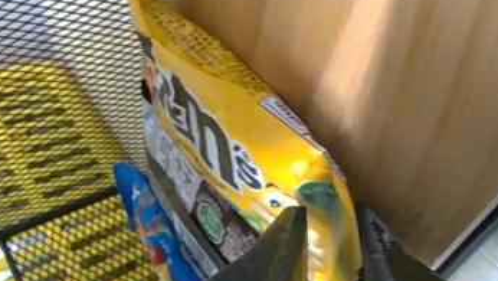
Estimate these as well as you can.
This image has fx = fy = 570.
The lateral shift required before the jaws line up with the yellow packet at (252,147) is 19 mm left.
In the pointing direction, the distance still to close between the jaws and the yellow packet at (252,147) is 10 mm.
Measured sideways from the fingers, the position of the blue packet at (148,219) is 81 mm left.
Along the tool axis, the blue packet at (148,219) sits beyond the tool tip by 54 mm.
